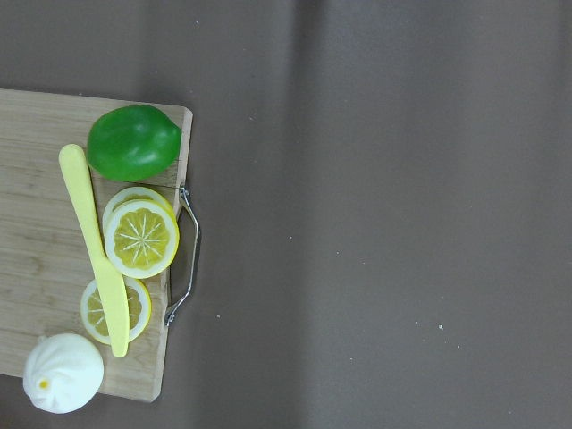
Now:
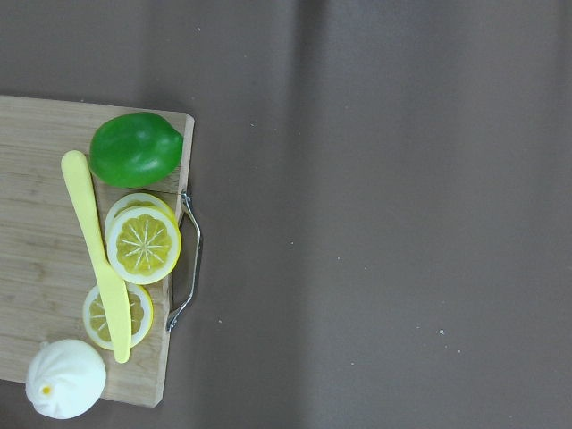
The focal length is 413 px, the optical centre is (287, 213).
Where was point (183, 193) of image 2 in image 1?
[181, 187]
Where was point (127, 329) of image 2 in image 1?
[125, 323]
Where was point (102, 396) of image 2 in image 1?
[99, 390]
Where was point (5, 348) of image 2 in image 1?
[3, 342]
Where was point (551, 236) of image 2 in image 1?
[552, 231]
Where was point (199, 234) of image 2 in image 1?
[198, 229]
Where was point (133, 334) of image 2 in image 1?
[131, 329]
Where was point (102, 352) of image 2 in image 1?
[100, 346]
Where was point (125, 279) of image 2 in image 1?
[123, 273]
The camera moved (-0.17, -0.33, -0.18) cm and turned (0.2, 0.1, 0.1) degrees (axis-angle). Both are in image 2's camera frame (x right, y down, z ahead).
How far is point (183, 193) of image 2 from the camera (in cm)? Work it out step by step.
In image 1: (181, 187)
Lens distortion: small
With the camera's turn undone = (181, 187) rotated by (-0.2, -0.1, -0.1) degrees = (180, 189)
Disparity in y = 189 - 193 = -4 px, too small to triangulate
Depth by eye ≈ 33.4 cm
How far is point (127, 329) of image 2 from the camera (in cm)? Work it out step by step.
In image 1: (125, 323)
Lens distortion: small
With the camera's turn undone = (125, 323) rotated by (-0.2, -0.1, -0.1) degrees = (124, 325)
Disparity in y = 325 - 329 = -4 px, too small to triangulate
Depth by eye ≈ 32.6 cm
